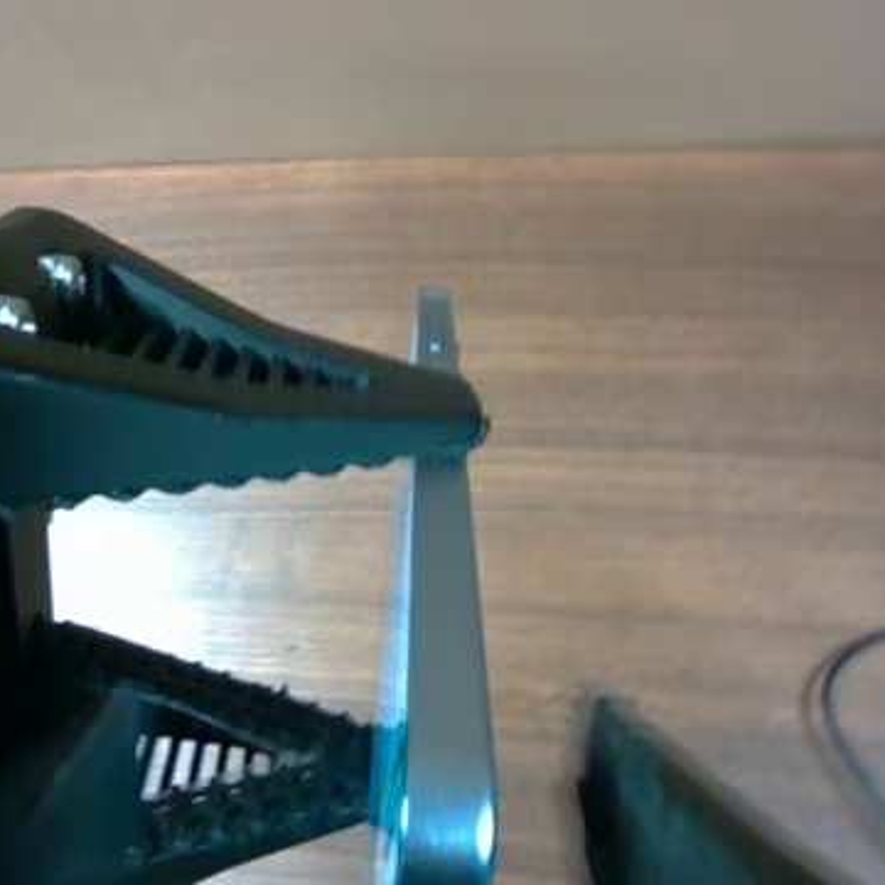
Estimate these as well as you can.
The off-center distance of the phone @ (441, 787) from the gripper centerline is 0.7 centimetres to the right.
